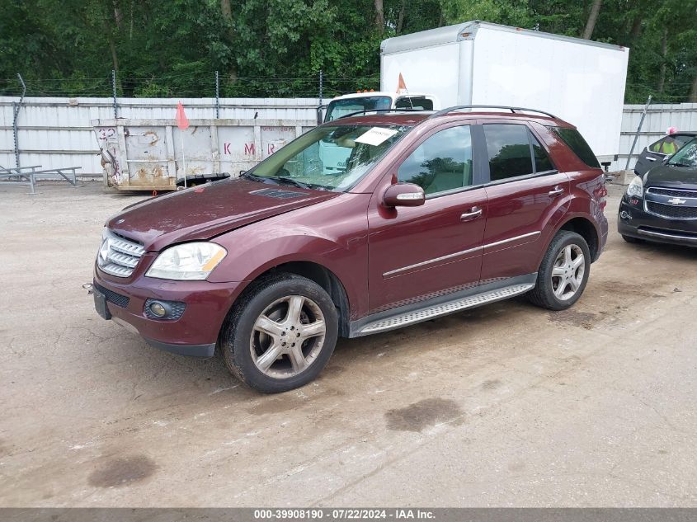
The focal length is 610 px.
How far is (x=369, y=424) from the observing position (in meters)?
3.62

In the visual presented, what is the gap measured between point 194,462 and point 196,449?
125 mm

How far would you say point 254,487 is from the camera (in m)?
3.00

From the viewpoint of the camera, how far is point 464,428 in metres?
3.57

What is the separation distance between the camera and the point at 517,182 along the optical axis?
5109 millimetres

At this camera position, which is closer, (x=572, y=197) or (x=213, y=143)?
(x=572, y=197)

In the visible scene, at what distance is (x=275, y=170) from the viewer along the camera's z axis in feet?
16.6

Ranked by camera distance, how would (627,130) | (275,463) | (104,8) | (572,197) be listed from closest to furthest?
(275,463) → (572,197) → (627,130) → (104,8)

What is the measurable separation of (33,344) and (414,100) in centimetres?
769

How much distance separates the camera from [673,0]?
68.8 ft

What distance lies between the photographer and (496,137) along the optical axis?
5102 mm

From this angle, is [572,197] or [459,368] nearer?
[459,368]

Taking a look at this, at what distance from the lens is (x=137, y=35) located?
2705 centimetres

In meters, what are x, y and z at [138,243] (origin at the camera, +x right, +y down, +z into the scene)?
(-1.31, -0.11, 3.80)

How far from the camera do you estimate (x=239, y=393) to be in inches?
159

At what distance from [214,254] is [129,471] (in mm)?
1274

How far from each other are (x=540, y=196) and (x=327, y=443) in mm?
2989

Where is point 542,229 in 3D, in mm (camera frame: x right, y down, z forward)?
(1681, -272, 5289)

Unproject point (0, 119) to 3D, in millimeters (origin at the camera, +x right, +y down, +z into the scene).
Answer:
(-10130, -4129, 17750)

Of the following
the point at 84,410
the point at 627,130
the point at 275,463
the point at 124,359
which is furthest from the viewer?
the point at 627,130

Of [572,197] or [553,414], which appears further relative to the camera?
[572,197]

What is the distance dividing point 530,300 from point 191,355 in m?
3.39

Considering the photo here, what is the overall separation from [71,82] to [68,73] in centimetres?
639
